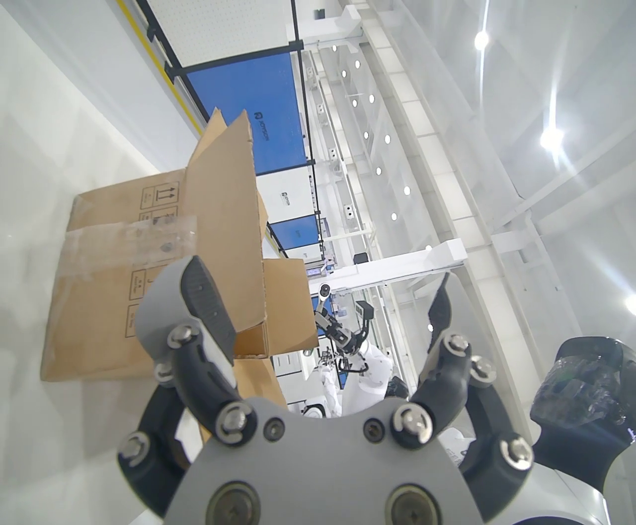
distance from camera to point [568, 184] (meters)? A rough figure will do. Answer in a sentence.
=> The camera is separated from point [568, 184] by 3.2 m.
distance from camera to point [376, 293] (meters)? A rough figure will do. Answer in a sentence.
=> The camera is separated from point [376, 293] by 7.2 m.
distance from camera to point [485, 44] (meters)? A rough figure will do. Answer in a sentence.
=> The camera is separated from point [485, 44] by 3.6 m.
distance from camera to point [360, 119] (meters)? A rough figure will do. Answer in a sentence.
=> The camera is separated from point [360, 119] by 7.0 m.
distance from camera to point [441, 88] (meters)? A rough figure will do. Answer in a sentence.
=> The camera is separated from point [441, 88] by 4.8 m.
